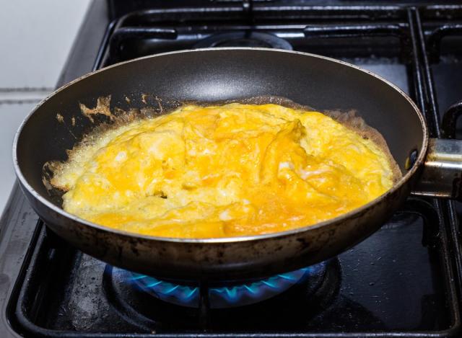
Q1. The scrambled egg at (224,172) is how far from the camera in cm? Format: JSON
A1. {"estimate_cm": 52.5}

Q2. Is the gas burner at (222,296) or the black pan rim the larger object? Format: JSON
A2. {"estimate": "black pan rim"}

Q3. how long the scrambled egg at (224,172) is in cm? Format: JSON
A3. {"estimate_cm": 20.5}

